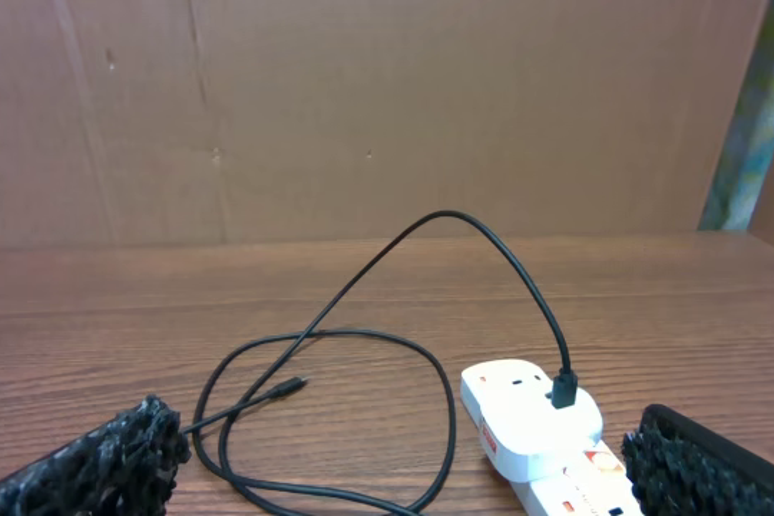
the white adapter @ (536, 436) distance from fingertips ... 19.3 cm
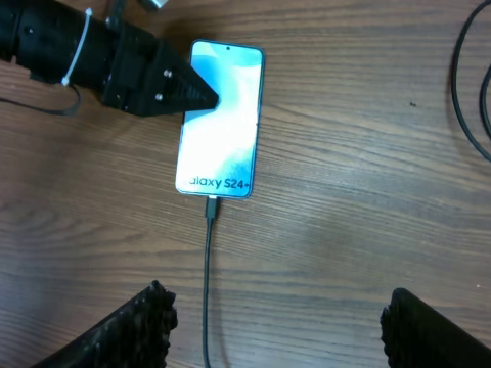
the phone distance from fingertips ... 27.3 cm
